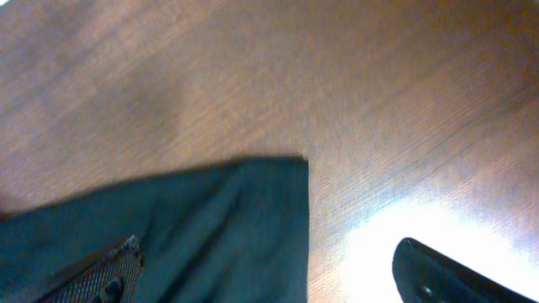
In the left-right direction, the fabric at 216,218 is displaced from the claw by 54 millimeters to the left.
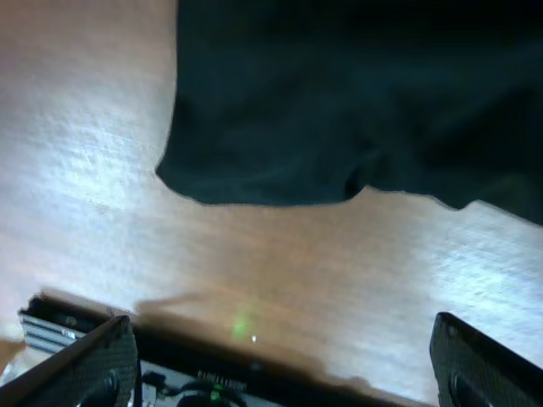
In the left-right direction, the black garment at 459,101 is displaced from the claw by 70 millimeters to the right.
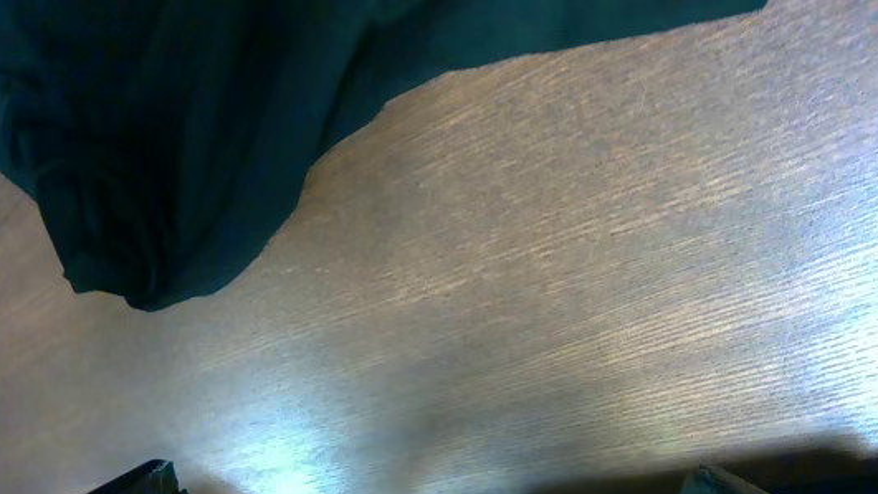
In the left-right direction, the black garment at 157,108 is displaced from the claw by 159 millimeters to the left.
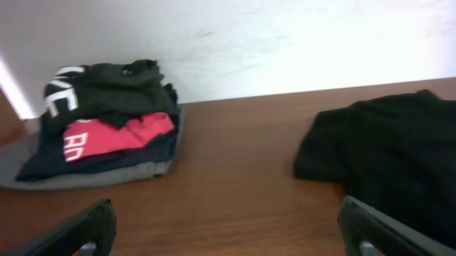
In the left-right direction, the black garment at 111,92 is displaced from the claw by 192 millimeters to the left.
